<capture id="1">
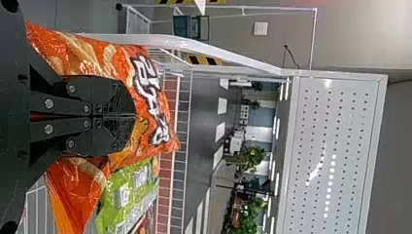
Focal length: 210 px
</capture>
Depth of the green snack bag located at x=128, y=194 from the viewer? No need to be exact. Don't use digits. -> Thirty-eight centimetres
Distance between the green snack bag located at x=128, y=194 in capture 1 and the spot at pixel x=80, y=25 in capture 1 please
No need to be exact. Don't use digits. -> One hundred fifty-three centimetres
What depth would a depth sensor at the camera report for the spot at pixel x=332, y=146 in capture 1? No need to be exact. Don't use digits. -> Forty-nine centimetres
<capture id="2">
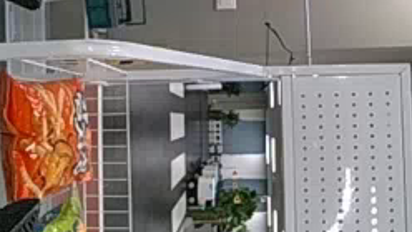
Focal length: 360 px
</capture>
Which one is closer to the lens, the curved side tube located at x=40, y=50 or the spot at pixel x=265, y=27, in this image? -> The curved side tube located at x=40, y=50
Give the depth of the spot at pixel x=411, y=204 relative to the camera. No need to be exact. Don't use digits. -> Fifty-eight centimetres
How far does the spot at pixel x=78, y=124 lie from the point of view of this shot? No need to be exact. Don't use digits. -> Forty-eight centimetres
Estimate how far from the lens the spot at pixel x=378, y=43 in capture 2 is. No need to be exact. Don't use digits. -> Two hundred fifteen centimetres
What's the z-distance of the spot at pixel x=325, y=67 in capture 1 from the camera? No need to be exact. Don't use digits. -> One hundred ninety-nine centimetres
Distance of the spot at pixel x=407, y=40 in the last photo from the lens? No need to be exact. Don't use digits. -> Two hundred thirteen centimetres
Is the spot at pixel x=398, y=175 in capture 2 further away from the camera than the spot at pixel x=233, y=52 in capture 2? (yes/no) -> No
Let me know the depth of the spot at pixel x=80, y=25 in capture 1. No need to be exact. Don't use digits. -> One hundred forty-seven centimetres
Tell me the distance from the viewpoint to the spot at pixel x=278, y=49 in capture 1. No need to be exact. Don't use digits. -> Two hundred five centimetres
